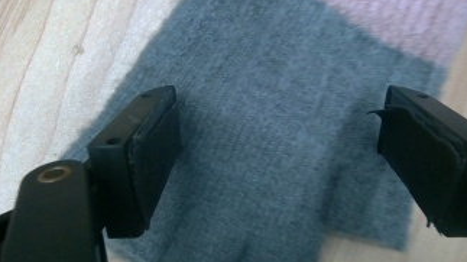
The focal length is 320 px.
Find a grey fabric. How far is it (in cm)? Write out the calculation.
Location: (281, 74)
Edge pixels: (129, 74), (405, 232)
Size in pixels = √((405 - 129)² + (232 - 74)²) = 318 px
Physical size ≈ 12.2 cm
Depth = focal length × physical size / size in pixels = 320 × 12.2 / 318 = 12.3 cm
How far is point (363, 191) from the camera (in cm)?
11.1
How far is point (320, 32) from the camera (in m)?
0.118
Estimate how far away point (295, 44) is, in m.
0.115
